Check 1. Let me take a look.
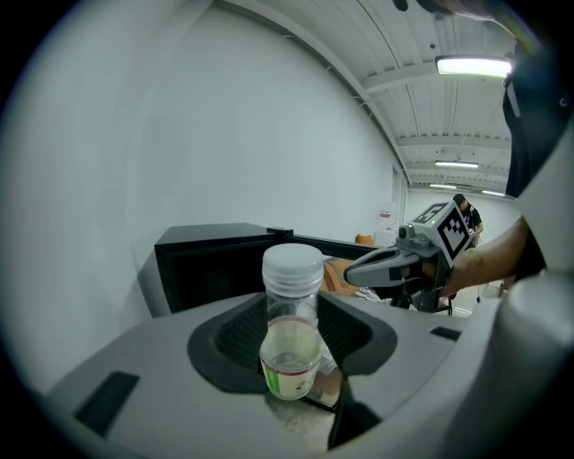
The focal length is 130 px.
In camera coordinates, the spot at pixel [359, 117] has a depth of 141.8 cm.
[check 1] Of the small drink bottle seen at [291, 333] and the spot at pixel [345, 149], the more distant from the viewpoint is the spot at pixel [345, 149].
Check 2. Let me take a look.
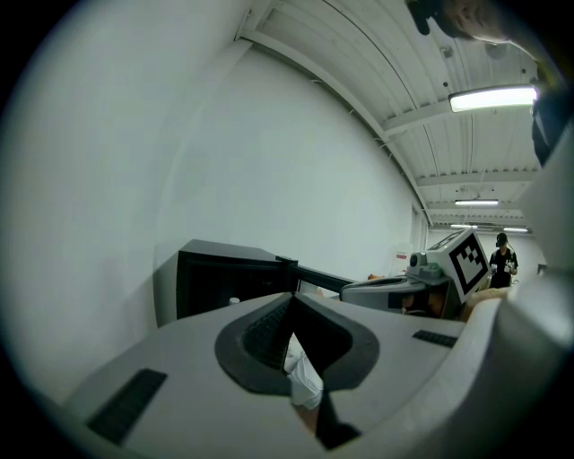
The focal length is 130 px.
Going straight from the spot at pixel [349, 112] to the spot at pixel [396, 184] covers 155.1 cm.
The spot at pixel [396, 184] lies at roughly 201.0 cm from the camera.
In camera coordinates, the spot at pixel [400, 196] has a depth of 211.8 cm.
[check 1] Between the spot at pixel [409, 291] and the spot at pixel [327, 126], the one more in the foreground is the spot at pixel [409, 291].
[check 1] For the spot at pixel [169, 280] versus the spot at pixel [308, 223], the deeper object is the spot at pixel [308, 223].
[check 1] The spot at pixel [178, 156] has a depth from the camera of 44.2 cm.
